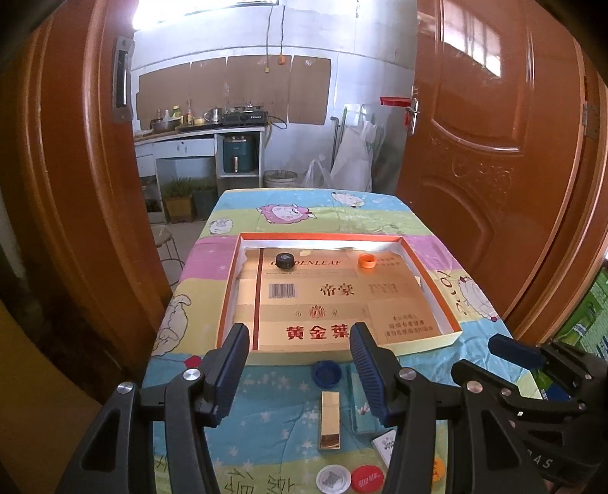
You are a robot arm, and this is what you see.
Let me know the depth of the tray at (x=435, y=301).
A) 1286 mm B) 2611 mm C) 634 mm D) 312 mm
=> D
Let me know the depth of the point at (x=160, y=209).
A) 3053 mm B) 1758 mm C) 1013 mm D) 5302 mm
=> B
Let me know the depth of the point at (x=418, y=209).
A) 337 mm B) 574 mm C) 977 mm D) 198 mm
=> C
Let me know the depth of the point at (x=442, y=363).
A) 132 mm B) 238 mm
=> B
